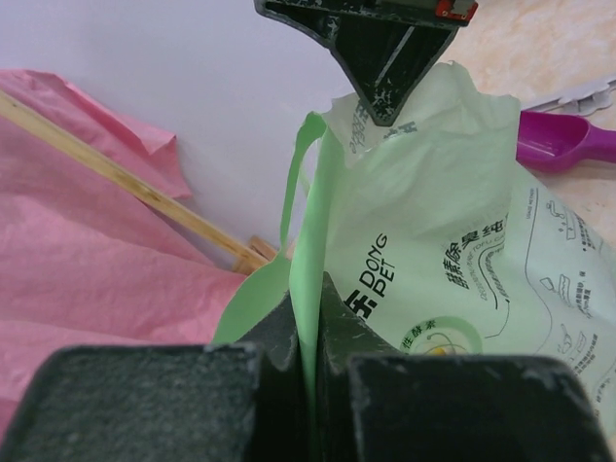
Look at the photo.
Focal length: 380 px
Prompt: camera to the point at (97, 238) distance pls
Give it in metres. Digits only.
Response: 0.433

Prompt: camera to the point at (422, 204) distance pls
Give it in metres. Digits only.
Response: 0.175

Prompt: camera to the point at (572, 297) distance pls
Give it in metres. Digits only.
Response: 0.218

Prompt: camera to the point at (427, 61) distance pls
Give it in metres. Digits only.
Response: 0.204

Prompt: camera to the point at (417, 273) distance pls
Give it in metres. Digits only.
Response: 0.174

